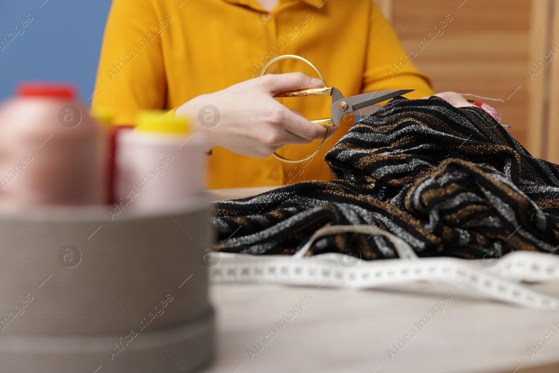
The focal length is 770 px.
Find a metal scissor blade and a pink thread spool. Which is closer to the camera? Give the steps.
Metal scissor blade: pixel (362, 103), depth ≈ 80.3 cm
Pink thread spool: pixel (158, 163), depth ≈ 49.2 cm
Comparison: 49.2 < 80.3
Closer to the camera: pink thread spool
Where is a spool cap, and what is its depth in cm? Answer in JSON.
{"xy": [46, 90], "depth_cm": 48.4}
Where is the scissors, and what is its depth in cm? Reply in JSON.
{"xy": [337, 104], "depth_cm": 80.0}
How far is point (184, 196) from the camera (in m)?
0.496
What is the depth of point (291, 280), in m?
0.601
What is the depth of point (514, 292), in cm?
57.5
